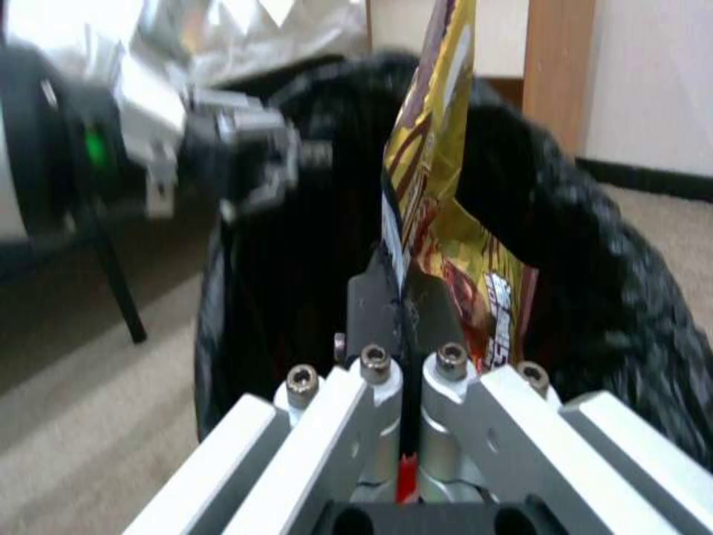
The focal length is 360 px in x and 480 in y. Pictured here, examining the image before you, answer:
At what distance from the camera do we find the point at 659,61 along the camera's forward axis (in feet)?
2.601

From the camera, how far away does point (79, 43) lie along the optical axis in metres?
0.508

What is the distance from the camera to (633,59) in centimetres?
82.2

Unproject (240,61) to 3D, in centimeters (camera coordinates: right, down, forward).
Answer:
(-22.1, -29.2, 67.8)

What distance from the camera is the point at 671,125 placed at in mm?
814

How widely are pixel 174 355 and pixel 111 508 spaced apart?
0.780 ft

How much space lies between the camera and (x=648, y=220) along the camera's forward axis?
810 millimetres

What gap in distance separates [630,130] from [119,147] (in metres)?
1.063

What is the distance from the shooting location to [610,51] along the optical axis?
846mm

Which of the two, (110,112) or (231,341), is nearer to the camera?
(110,112)

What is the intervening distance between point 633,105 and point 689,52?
0.377 feet

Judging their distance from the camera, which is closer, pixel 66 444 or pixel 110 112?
pixel 110 112

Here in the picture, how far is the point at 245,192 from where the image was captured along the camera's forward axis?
20.7 cm

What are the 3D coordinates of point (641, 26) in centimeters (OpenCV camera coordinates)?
(62.6, -40.1, 79.4)

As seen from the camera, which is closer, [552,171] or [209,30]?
[552,171]

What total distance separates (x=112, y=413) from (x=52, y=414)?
0.111 meters

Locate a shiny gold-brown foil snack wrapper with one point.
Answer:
(438, 215)

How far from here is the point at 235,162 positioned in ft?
0.645
